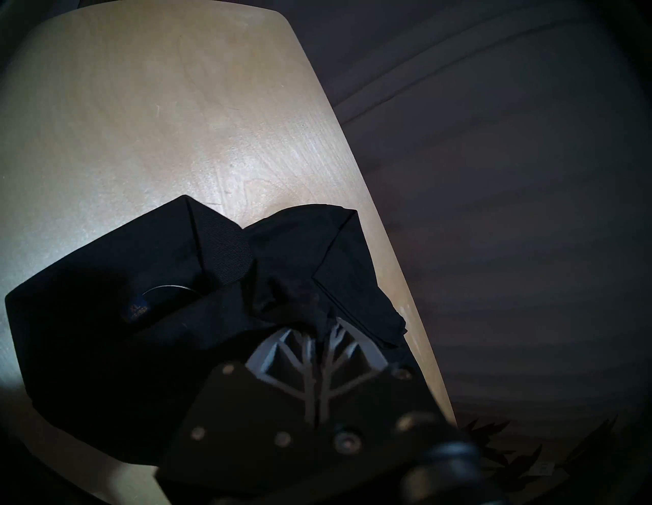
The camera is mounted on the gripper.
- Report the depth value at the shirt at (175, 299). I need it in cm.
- 16.5 cm.
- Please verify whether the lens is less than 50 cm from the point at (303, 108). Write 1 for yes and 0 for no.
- 1
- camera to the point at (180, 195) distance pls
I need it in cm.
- 18.3 cm.
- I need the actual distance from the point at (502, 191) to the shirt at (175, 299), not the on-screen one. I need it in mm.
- 896 mm.
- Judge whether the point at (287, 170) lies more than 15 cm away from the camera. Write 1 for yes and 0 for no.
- 1
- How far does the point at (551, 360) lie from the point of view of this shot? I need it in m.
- 0.814 m.
